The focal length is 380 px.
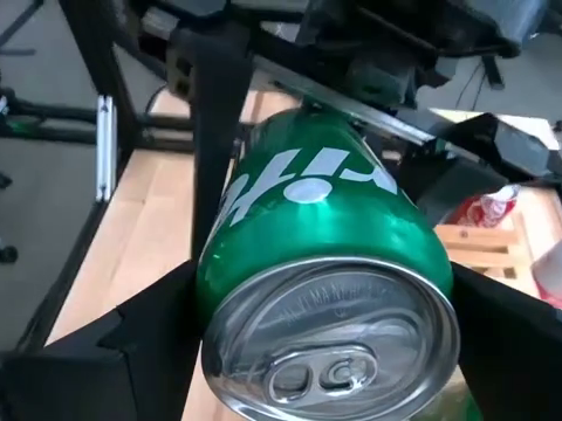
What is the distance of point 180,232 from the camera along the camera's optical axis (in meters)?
0.560

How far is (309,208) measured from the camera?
0.273 ft

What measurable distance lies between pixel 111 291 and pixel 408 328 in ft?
1.633

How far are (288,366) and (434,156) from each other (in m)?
0.117

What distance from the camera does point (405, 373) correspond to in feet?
0.286

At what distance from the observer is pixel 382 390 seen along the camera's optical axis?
3.51 inches

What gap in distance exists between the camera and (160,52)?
145 millimetres

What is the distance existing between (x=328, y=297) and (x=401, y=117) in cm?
11.1

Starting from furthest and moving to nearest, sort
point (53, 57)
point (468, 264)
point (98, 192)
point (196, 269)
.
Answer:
point (53, 57)
point (98, 192)
point (468, 264)
point (196, 269)

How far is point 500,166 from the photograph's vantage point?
15.2cm

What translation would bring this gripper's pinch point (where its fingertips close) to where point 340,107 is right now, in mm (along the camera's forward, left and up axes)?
(38, -9, 59)

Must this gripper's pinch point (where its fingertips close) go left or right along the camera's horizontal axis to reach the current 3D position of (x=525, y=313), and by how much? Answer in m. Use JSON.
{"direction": "right", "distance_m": 0.033}

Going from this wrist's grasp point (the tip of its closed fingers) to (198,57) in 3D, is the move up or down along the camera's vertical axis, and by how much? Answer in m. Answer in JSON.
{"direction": "up", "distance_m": 0.069}

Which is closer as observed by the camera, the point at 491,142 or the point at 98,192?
the point at 491,142

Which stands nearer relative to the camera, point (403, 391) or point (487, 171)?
point (403, 391)

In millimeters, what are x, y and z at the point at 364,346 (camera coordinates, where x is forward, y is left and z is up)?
(82, -18, -30)

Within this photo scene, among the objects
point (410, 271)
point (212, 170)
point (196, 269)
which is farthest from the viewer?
point (212, 170)

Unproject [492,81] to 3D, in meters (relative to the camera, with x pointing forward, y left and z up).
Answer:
(2.179, -1.247, 0.763)

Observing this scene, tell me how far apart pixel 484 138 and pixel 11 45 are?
2947mm

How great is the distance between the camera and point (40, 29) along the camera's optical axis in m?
2.438

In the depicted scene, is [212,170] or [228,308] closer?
[228,308]

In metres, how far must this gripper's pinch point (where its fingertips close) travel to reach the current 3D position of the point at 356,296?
0.030

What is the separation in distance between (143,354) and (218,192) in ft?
0.263

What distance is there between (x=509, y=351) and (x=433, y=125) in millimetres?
117

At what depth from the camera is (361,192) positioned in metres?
0.088

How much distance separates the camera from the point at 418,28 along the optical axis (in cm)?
13.4

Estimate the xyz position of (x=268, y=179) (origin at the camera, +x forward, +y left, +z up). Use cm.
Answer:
(9.9, 0.3, 0.8)
